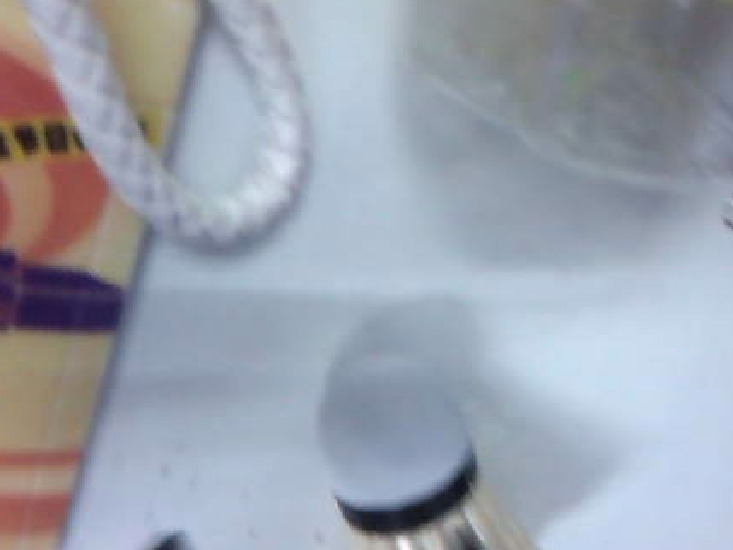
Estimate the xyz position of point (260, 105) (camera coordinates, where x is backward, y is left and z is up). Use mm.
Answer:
(-114, 16, 25)

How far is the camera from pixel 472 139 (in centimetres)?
13.7

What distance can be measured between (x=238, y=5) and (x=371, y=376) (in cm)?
7.6

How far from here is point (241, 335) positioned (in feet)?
0.446

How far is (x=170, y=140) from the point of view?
108mm

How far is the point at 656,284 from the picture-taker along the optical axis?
17.8 cm

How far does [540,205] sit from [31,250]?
0.092 metres

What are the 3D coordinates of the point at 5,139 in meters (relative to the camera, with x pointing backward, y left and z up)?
(-0.099, 0.045, 0.017)

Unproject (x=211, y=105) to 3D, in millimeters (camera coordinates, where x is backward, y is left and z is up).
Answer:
(-110, 22, 24)

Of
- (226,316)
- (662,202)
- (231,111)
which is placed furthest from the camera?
(662,202)

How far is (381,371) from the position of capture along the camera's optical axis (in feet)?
0.497

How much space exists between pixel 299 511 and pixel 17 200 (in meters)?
0.089

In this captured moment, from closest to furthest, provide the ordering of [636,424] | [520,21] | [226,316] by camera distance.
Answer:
1. [520,21]
2. [226,316]
3. [636,424]

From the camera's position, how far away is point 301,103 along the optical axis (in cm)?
11.7

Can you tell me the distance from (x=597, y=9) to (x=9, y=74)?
0.228 ft

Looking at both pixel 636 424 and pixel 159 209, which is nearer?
pixel 159 209

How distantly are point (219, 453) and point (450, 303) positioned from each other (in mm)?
52

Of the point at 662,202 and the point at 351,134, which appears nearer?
the point at 351,134

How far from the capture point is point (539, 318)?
167mm

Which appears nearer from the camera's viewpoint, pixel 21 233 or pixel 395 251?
pixel 21 233

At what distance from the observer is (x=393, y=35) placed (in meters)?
0.121

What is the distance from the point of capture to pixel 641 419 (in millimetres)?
203

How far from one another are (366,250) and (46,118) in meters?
0.058
